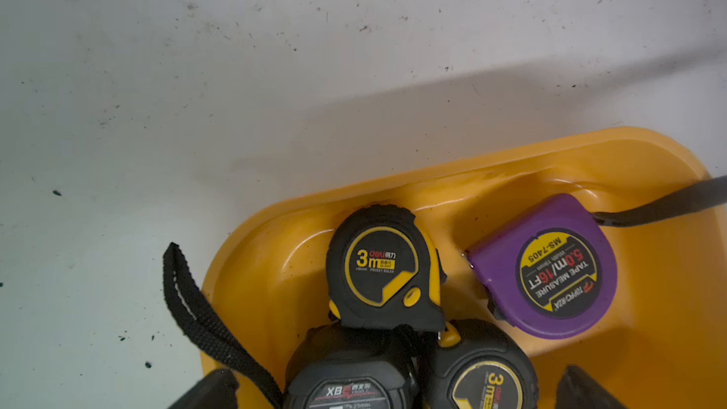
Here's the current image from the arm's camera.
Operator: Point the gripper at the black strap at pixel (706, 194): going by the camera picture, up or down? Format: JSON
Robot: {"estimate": "up"}
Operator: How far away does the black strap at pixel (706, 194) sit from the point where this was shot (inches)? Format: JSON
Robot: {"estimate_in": 5.9}
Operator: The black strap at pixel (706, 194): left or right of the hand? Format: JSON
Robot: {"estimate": "right"}
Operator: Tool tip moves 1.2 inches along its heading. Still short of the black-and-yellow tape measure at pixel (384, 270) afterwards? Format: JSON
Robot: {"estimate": true}
